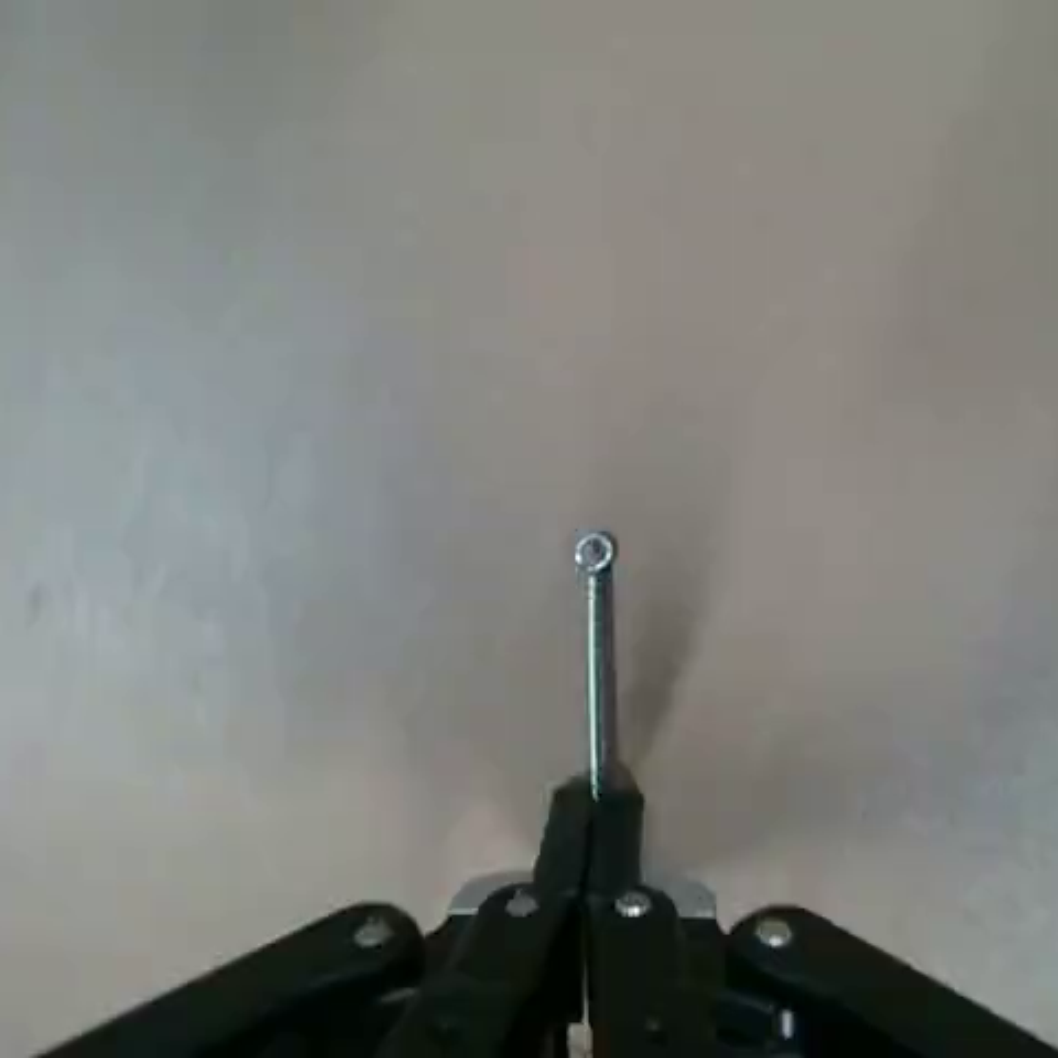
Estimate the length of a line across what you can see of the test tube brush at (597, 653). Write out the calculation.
Physical size ≈ 4.6 cm
Opposite edges: (595, 532), (601, 794)
Size in pixels = √((601 - 595)² + (794 - 532)²) = 262 px
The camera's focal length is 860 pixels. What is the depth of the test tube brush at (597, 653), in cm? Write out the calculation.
Depth = focal length · physical size / size in pixels = 860 · 4.6 / 262 = 15.1 cm
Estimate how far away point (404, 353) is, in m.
0.149
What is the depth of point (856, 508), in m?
0.149
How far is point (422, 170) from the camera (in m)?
0.143
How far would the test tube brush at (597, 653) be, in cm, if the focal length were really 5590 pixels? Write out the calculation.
Depth = focal length · physical size / size in pixels = 5590 · 4.6 / 262 = 98.1 cm
